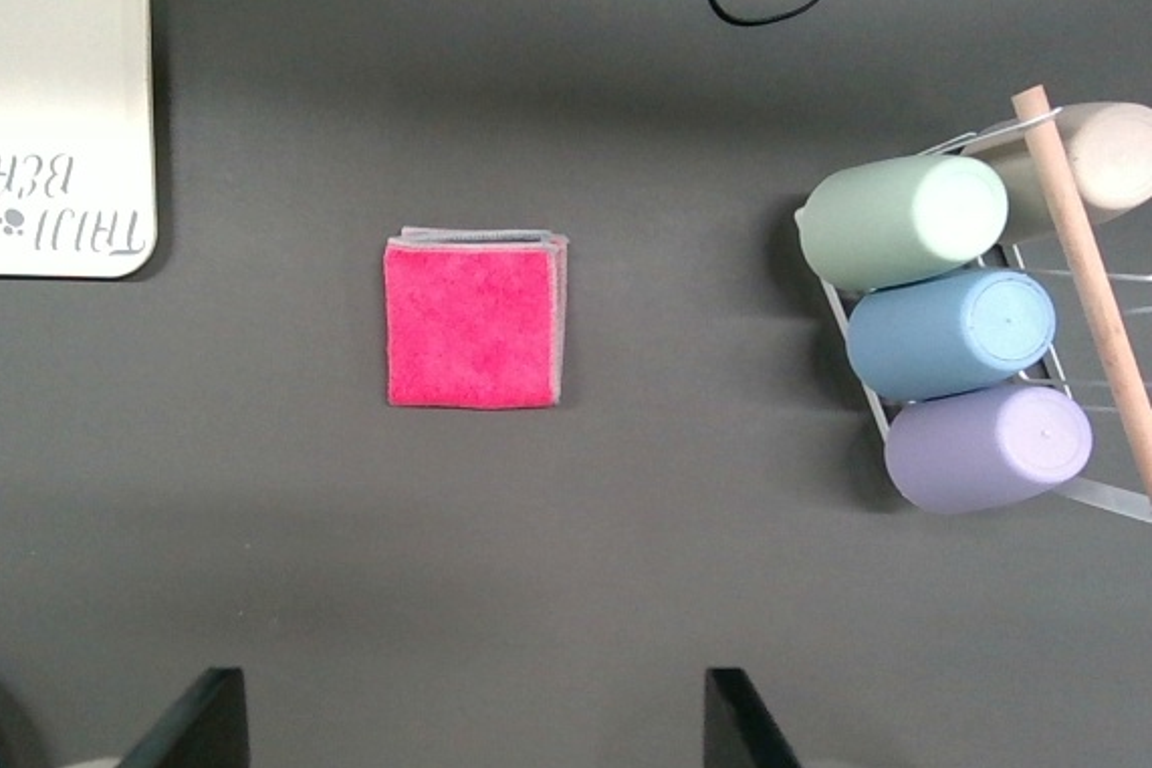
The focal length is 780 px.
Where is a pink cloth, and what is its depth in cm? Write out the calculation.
Pixel: (473, 297)
Opposite edges: (471, 408), (475, 232)
Size in the image = sqrt((475 - 471)^2 + (408 - 232)^2) = 176 px
Physical size ≈ 12.1 cm
Distance from the camera = focal length * physical size / size in the image = 780 * 12.1 / 176 = 53.6 cm
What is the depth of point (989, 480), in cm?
42.3
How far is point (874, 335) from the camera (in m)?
0.468
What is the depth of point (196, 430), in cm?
56.7
